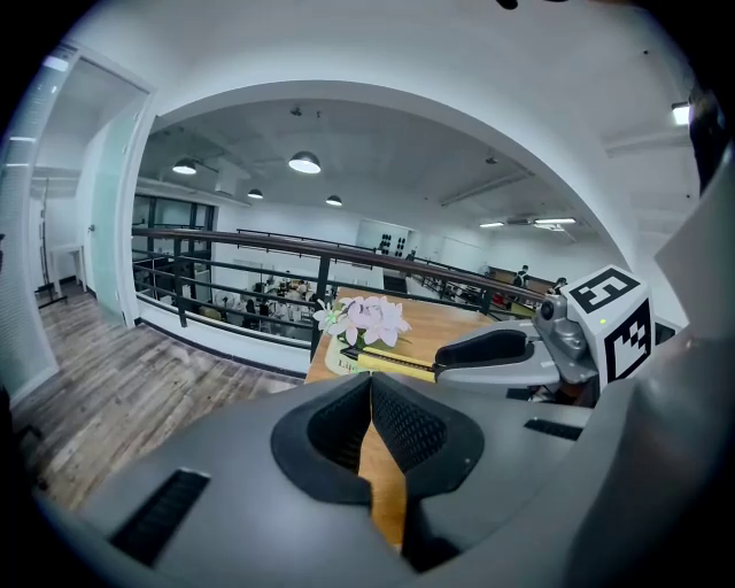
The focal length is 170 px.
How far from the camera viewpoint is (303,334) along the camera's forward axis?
139.21 inches

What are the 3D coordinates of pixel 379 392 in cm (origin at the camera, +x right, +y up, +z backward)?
(0.7, -6.0, -9.5)

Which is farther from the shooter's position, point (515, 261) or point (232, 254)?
point (232, 254)

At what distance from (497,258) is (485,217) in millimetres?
1730

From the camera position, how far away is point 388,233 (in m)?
6.52

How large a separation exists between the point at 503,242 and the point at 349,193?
20.015ft

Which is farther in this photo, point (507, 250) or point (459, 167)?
point (507, 250)

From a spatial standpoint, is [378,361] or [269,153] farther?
[269,153]

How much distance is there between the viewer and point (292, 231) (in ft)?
20.34

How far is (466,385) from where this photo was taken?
0.388 ft

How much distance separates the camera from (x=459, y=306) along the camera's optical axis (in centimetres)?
136.1

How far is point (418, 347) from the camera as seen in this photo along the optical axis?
536 millimetres

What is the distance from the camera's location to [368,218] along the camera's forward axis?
6066 mm

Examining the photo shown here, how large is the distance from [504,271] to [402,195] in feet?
15.44

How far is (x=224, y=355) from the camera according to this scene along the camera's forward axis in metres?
1.14

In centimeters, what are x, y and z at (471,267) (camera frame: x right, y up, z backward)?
(428.6, 103.0, -654.0)

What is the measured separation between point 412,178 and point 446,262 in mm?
3421
